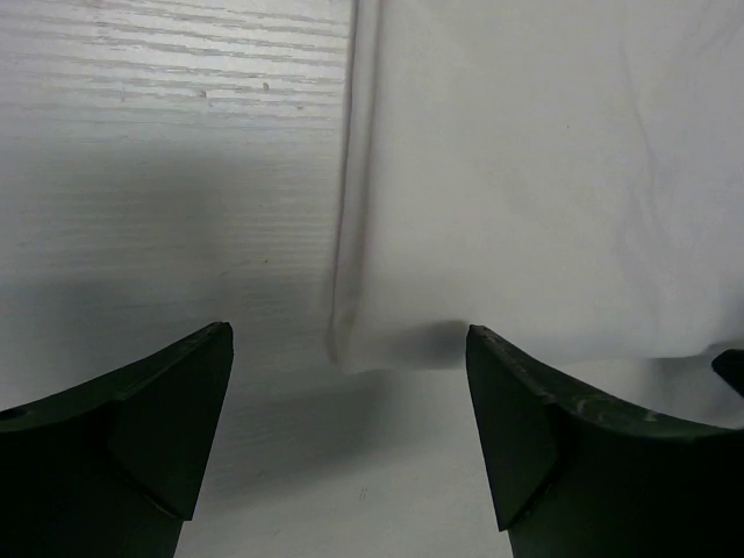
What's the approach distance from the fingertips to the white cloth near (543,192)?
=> 0.063 m
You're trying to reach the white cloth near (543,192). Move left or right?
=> right
